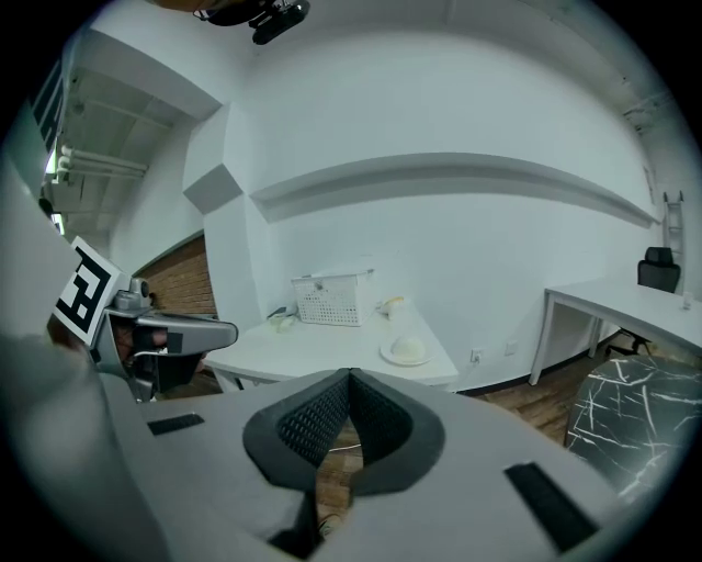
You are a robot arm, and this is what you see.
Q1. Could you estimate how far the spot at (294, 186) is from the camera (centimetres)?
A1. 80.9

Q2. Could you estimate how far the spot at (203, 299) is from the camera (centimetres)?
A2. 113.0

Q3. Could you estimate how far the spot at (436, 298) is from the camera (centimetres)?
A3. 83.9

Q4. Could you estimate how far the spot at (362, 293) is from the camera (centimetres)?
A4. 63.4

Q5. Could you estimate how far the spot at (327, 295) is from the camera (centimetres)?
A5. 65.6

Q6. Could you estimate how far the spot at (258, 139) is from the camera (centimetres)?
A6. 71.4

